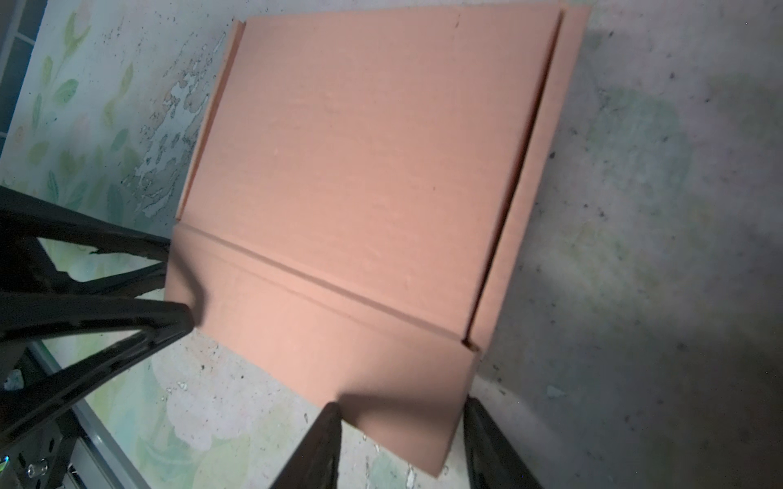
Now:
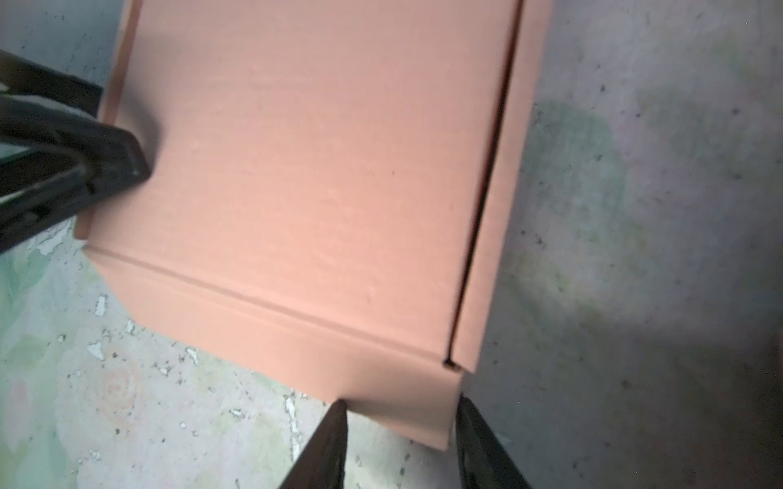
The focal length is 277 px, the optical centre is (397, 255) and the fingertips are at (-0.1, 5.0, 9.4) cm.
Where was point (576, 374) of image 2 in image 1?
[631, 337]
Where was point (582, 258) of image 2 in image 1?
[644, 230]
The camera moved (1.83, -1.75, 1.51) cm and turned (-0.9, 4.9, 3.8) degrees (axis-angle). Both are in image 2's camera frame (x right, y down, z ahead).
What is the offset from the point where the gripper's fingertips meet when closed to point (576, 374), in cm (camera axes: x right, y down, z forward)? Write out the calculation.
Match in image 1: (631, 337)
Lens distortion: small
Without the rotation = (631, 337) rotated by (0.9, -4.9, -3.8) degrees = (597, 313)
Parallax in y = 313 - 374 = -61 px
Pixels from centre = 313 - 255 = 58 px
Depth = (focal length * move down - pixels from centre * move ahead) / parallax = (277 * (-1.75) - 58 * 1.51) / (-61) = (-484.75 - 87.58) / (-61) = -572.33 / (-61) = 9.4 cm
Right of the camera ~ 6.0 cm
Down from the camera ~ 3.8 cm
Offset = (right, down, depth) - fingertips = (6.0, 3.8, 9.4) - (-0.1, 5.0, 9.4) = (6.1, -1.2, 0.0) cm
Would closing now pinch that exact spot? no
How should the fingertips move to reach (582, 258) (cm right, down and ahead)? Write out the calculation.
Match in image 1: (644, 230)
Lens distortion: small
Without the rotation = (644, 230) rotated by (0.9, -4.9, -3.8) degrees = (603, 213)
Parallax in y = 213 - 258 = -45 px
Pixels from centre = 213 - 255 = -42 px
Depth = (focal length * move down - pixels from centre * move ahead) / parallax = (277 * (-1.75) - (-42) * 1.51) / (-45) = (-484.75 - (-63.42)) / (-45) = -421.33 / (-45) = 9.4 cm
Right of the camera = (x - centre x) * depth / focal length = (582 - 397) * 9.4 / 277 = 6.3 cm
Down from the camera = (y - centre y) * depth / focal length = (258 - 255) * 9.4 / 277 = 0.1 cm
Offset = (right, down, depth) - fingertips = (6.3, 0.1, 9.4) - (-0.1, 5.0, 9.4) = (6.4, -4.9, 0.0) cm
Would closing now pinch that exact spot? no
